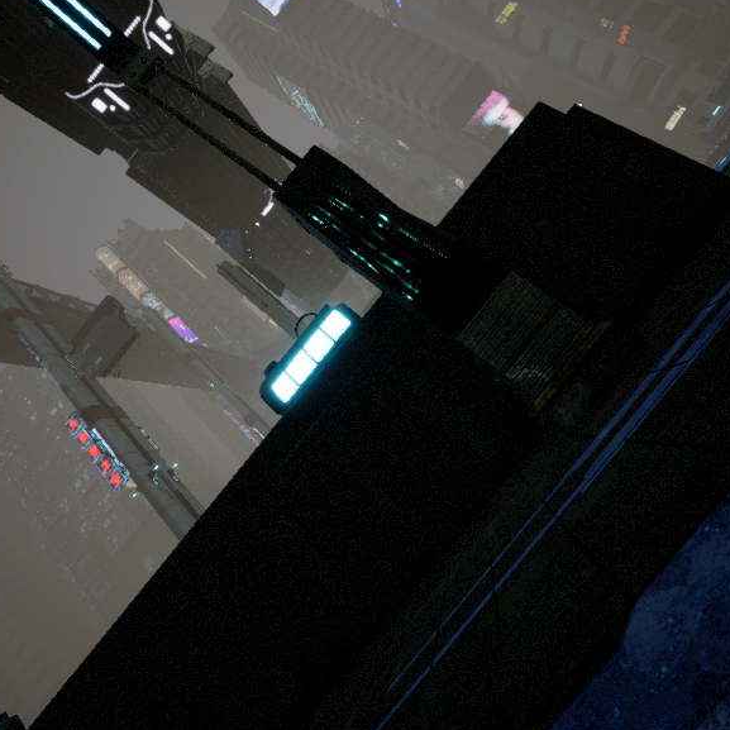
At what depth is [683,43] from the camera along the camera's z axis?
2314 inches

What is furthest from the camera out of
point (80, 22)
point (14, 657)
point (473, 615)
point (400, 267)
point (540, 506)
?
point (14, 657)

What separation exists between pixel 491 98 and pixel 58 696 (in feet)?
254

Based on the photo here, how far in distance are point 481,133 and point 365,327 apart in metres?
87.6

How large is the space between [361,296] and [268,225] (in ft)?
132

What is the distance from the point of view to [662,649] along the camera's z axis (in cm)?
72

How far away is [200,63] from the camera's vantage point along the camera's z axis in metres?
16.4

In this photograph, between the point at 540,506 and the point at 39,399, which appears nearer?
the point at 540,506

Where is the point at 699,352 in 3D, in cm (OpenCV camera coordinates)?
(134, -5, 160)

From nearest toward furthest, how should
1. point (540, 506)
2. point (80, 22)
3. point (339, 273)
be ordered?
1. point (540, 506)
2. point (80, 22)
3. point (339, 273)

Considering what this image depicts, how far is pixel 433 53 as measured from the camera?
60257mm

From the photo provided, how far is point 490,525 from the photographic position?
9.09 ft

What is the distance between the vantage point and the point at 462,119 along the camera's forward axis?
60.0 m

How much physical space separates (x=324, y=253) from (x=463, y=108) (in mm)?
47147

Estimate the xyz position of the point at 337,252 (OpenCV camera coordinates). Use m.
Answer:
(-0.25, -1.01, 3.58)

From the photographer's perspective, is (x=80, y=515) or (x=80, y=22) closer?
(x=80, y=22)

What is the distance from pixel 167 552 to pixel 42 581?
119 ft

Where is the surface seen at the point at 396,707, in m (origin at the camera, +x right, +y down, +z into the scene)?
(0.14, 1.45, 1.78)

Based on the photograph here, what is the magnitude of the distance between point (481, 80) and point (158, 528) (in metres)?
86.7

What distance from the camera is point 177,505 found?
19912 mm

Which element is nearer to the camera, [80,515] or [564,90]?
[80,515]

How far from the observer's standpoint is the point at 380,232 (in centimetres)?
353

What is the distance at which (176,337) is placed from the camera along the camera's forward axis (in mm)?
40754
